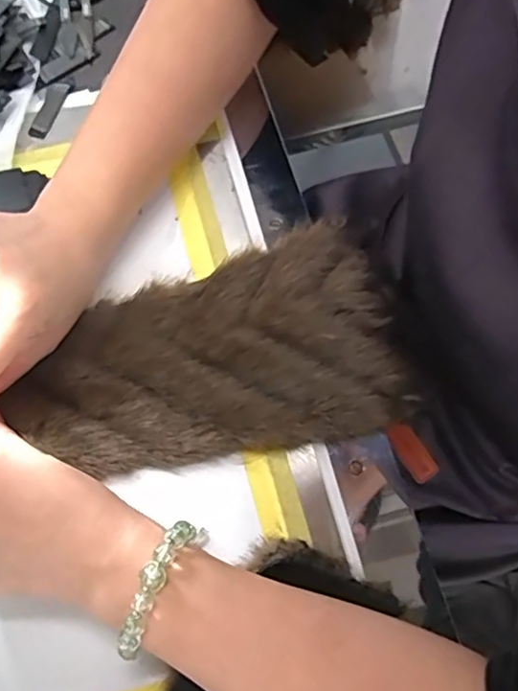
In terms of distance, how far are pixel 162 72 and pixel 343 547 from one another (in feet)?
0.925

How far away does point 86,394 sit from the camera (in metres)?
0.314

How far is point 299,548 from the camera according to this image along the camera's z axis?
277mm

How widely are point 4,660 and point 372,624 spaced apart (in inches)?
7.28

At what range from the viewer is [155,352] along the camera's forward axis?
33.1 centimetres

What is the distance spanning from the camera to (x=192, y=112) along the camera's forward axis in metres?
0.359

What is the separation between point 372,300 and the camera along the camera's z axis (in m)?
0.352

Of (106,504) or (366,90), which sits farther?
(366,90)

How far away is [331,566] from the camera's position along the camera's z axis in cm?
28.0

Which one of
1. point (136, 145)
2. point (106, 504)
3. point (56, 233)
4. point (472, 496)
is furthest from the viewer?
point (472, 496)

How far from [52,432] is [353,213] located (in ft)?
1.278

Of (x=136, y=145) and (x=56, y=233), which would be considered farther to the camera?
(x=136, y=145)

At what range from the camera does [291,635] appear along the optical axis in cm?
23.9

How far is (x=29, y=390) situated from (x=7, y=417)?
0.019 m

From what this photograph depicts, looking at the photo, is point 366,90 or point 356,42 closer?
point 356,42

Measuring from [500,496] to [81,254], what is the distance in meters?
0.360

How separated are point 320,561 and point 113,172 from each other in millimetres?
237

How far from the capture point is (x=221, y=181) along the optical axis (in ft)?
1.277

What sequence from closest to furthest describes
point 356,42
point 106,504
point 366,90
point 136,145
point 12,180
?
1. point 106,504
2. point 136,145
3. point 12,180
4. point 356,42
5. point 366,90

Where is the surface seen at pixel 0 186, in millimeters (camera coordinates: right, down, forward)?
(-166, -101, 372)

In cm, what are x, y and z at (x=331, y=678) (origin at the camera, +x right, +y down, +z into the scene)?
(2.9, 13.4, 22.8)

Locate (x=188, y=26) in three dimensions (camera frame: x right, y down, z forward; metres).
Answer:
(-0.041, -0.179, 0.346)

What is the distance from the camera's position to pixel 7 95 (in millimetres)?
392
